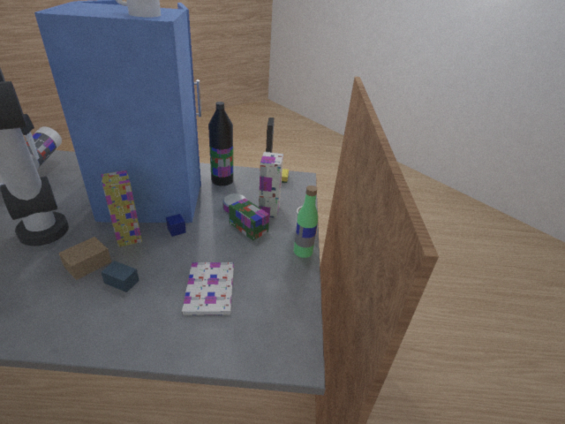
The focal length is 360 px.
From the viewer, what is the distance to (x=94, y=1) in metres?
1.041

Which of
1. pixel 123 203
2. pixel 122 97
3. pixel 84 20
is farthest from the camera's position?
pixel 123 203

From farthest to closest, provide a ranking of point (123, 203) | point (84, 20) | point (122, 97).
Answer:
point (123, 203) → point (122, 97) → point (84, 20)

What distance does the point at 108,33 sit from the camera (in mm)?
856

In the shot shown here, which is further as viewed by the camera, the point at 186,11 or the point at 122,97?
the point at 186,11

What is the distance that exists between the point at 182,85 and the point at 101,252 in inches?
19.95

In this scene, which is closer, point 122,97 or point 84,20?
point 84,20

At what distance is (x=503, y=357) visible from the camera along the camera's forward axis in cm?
183.8

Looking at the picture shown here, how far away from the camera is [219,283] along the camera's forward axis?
97.2 centimetres

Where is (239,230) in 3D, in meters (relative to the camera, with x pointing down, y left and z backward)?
(0.059, 0.140, -1.181)

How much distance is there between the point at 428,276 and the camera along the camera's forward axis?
1.815 ft

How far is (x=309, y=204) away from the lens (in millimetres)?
1004

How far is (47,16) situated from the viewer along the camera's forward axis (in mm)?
827

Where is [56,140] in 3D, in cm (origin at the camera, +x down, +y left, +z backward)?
(-27.3, 87.0, -138.6)

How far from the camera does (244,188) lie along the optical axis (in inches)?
54.97

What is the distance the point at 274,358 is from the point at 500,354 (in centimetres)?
158.6

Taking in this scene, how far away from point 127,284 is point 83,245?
0.192m

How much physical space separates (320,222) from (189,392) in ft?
4.814

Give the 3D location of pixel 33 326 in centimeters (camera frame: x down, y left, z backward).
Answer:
(26.8, 58.2, -84.4)

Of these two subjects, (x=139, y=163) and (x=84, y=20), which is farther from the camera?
(x=139, y=163)

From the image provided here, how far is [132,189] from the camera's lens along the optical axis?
1.109 meters

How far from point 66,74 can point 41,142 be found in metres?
0.556

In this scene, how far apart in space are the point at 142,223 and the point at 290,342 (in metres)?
0.639
